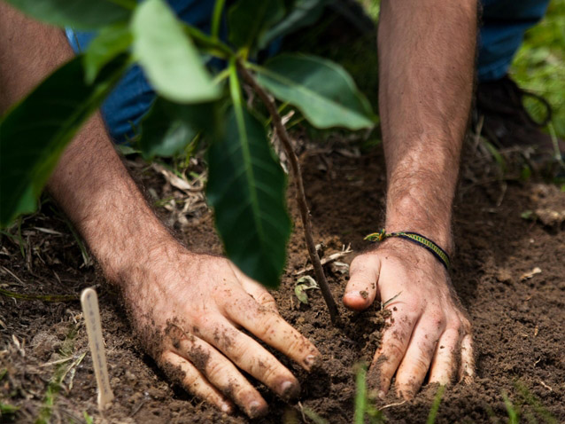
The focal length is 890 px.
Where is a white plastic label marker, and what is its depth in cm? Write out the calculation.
Location: (96, 344)
Opposite edges: (87, 288), (104, 408)
Size in pixels = √((104 − 87)² + (408 − 288)²) = 121 px
Real size ≈ 9.7 cm
Depth = focal length × real size / size in pixels = 890 × 9.7 / 121 = 71.3 cm
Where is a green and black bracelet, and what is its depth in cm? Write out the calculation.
Location: (415, 240)
Opposite edges: (367, 235), (448, 255)
Size in pixels = √((448 − 367)² + (255 − 235)²) = 83 px
Real size ≈ 8.5 cm
Depth = focal length × real size / size in pixels = 890 × 8.5 / 83 = 91.1 cm
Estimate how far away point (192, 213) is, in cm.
106.8
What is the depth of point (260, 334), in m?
0.783
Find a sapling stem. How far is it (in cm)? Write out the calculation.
Location: (299, 191)
Opposite edges: (239, 61), (336, 324)
Size in pixels = √((336 − 239)² + (324 − 61)²) = 280 px
Real size ≈ 22.1 cm
Depth = focal length × real size / size in pixels = 890 × 22.1 / 280 = 70.2 cm
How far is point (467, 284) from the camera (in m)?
0.999
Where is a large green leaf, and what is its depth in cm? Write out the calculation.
Location: (249, 197)
Opposite edges: (233, 108), (267, 286)
Size in pixels = √((267 − 233)² + (286 − 108)²) = 181 px
Real size ≈ 12.7 cm
Depth = focal length × real size / size in pixels = 890 × 12.7 / 181 = 62.4 cm
